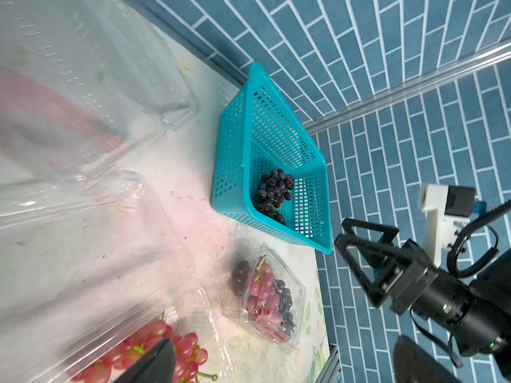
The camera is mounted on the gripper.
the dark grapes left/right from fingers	Left by 20 millimeters.
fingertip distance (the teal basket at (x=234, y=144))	315 millimeters.
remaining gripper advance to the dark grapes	385 millimeters.
